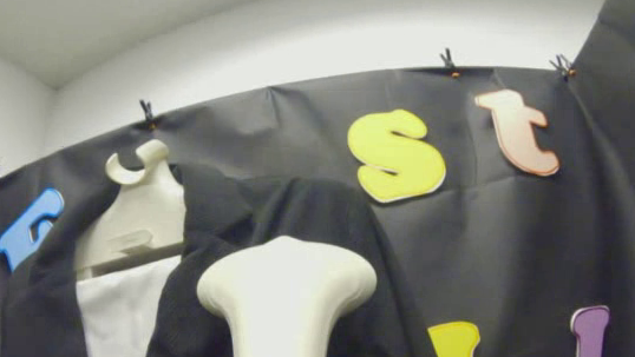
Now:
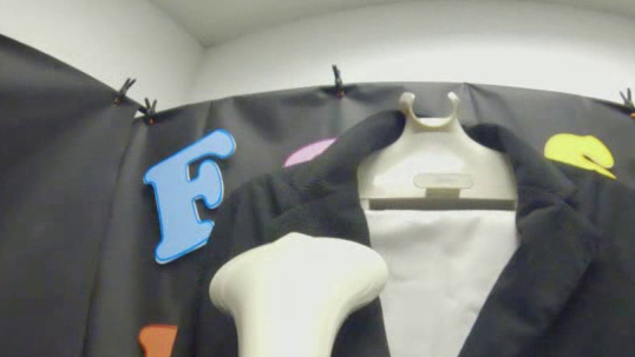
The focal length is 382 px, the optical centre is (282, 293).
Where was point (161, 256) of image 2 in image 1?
hidden
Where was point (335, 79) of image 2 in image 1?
[145, 114]
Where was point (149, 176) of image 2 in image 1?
[1, 244]
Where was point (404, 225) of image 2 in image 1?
[99, 291]
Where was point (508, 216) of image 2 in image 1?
[176, 260]
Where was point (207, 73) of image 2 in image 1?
[56, 118]
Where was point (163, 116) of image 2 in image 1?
[6, 181]
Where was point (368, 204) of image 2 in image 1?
[89, 272]
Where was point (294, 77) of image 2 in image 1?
[125, 110]
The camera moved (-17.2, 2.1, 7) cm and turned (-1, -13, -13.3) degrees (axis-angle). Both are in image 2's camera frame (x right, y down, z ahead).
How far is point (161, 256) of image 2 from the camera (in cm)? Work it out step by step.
Same point in image 1: hidden, so can't triangulate
Depth by eye ≈ 78.9 cm
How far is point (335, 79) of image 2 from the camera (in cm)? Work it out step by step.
Same point in image 1: (145, 114)
Lens distortion: too large to triangulate
Depth by eye ≈ 85.6 cm
